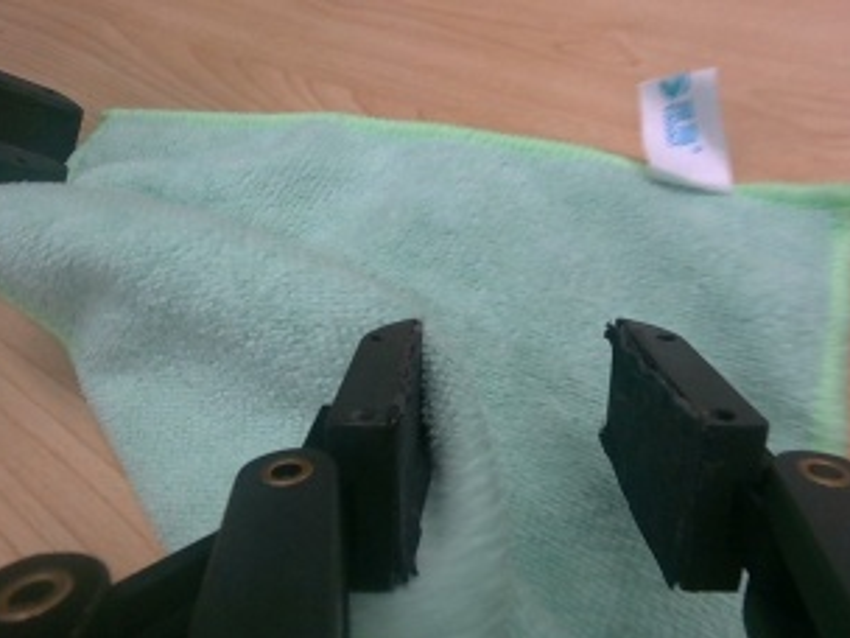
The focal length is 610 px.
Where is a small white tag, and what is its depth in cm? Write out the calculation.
Position in the image: (689, 132)
Opposite edges: (641, 141), (721, 129)
Span in pixels = sqrt((721 - 641)**2 + (141 - 129)**2) = 81 px
True span ~ 2.3 cm
Depth = focal length * true span / span in pixels = 610 * 2.3 / 81 = 17.3 cm
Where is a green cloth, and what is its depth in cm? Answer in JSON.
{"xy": [462, 253], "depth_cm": 16.5}
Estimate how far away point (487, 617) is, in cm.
9.1
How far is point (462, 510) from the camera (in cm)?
9.7
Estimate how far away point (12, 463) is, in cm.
15.0
